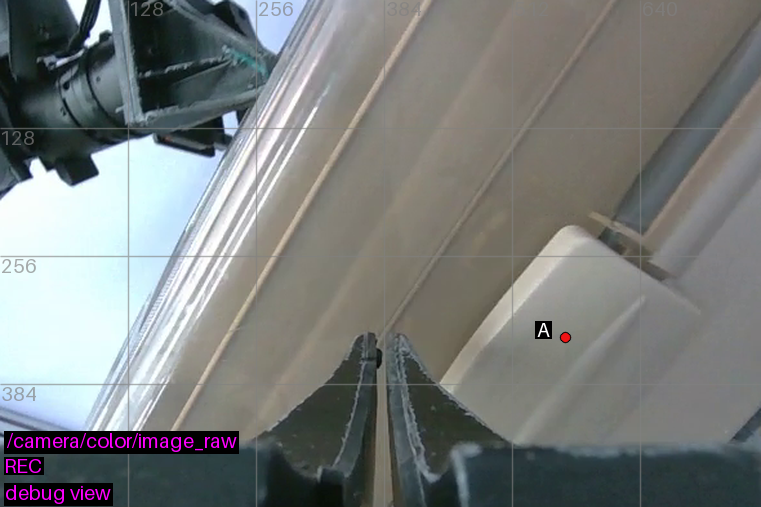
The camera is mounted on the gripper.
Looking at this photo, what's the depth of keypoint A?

Roughly 152 millimeters

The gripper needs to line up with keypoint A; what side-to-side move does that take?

Right by 50 millimeters

